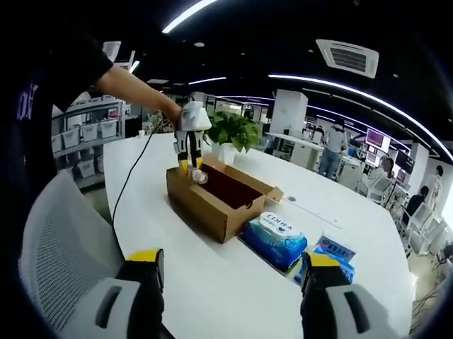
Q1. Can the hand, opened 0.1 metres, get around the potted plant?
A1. no

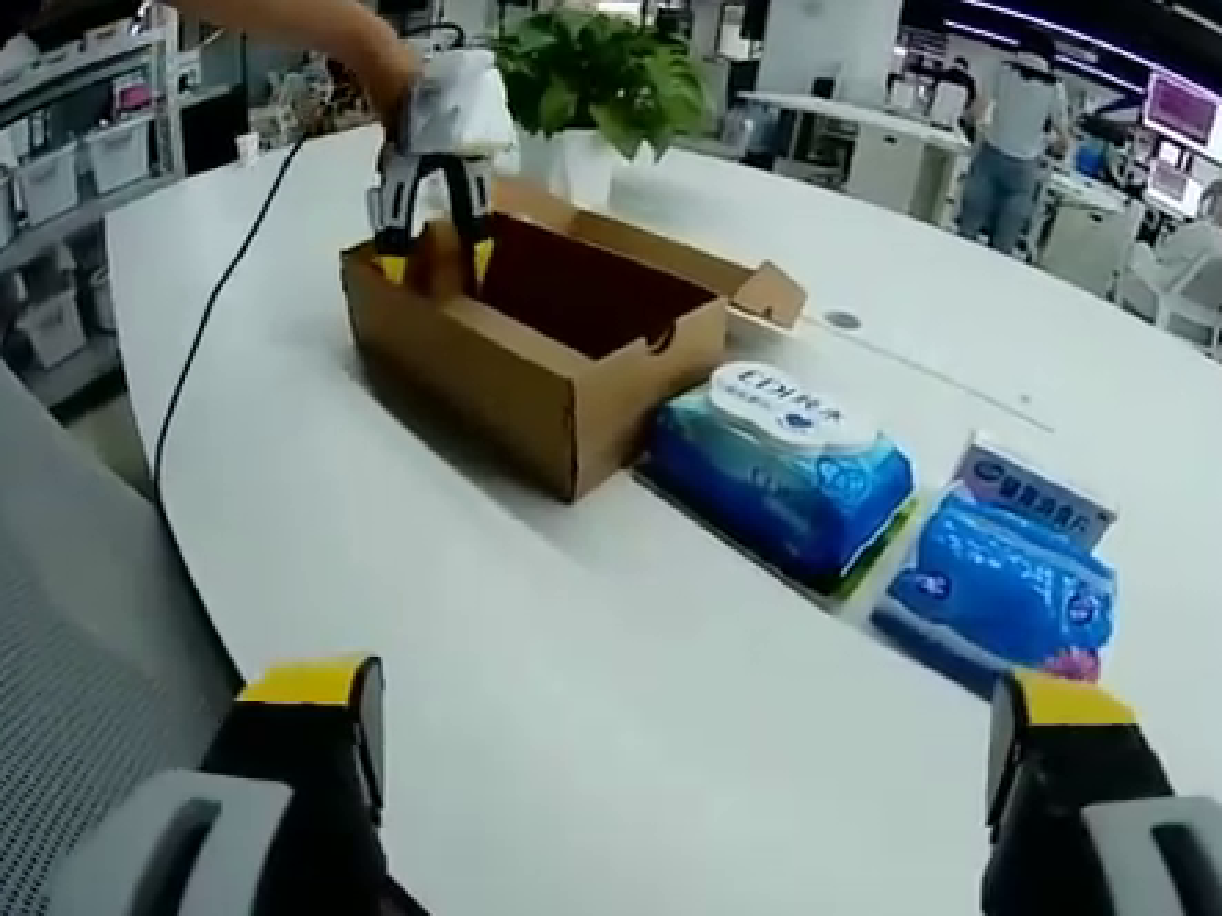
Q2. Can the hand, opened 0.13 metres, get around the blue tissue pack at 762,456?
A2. yes

